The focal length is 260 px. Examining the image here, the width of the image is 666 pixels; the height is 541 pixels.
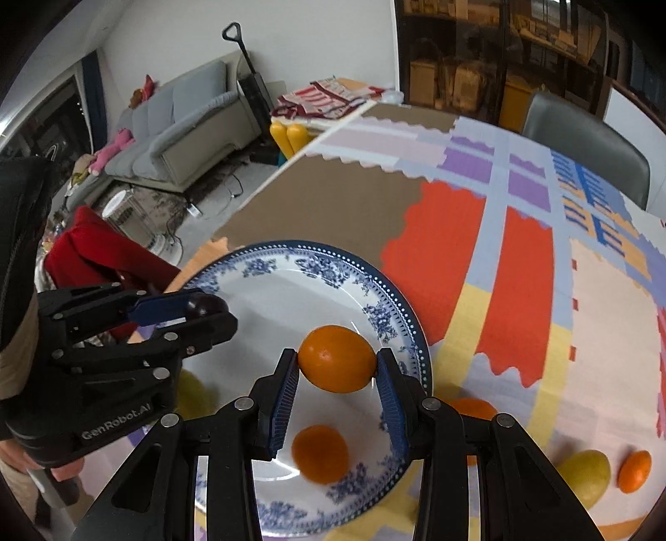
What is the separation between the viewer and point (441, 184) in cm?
24.6

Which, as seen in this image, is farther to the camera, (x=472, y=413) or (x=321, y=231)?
(x=321, y=231)

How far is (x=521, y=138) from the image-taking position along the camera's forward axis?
31.0 cm

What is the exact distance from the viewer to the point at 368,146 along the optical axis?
30.5 centimetres

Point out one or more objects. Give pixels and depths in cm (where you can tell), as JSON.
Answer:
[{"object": "bright orange citrus fruit", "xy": [338, 364], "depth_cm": 10.4}, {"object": "yellow-green fruit", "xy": [585, 477]}, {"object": "small mandarin", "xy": [635, 471]}]

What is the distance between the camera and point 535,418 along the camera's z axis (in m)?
0.12

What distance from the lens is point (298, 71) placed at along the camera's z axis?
1.19 metres

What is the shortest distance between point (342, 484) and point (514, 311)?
169mm

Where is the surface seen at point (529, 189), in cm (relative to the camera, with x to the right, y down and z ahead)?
(23.7, -12.0, 23.4)

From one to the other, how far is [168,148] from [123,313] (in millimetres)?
1537

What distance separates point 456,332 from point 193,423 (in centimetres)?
16.2

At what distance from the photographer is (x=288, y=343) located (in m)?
0.17

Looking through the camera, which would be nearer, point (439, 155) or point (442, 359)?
point (442, 359)

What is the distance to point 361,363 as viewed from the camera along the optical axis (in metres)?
0.10

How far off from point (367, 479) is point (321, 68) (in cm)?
174.1

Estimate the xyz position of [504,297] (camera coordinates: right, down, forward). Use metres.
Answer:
(0.130, 0.008, 0.170)

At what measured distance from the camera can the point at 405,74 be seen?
775 millimetres

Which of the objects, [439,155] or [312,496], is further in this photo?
[439,155]
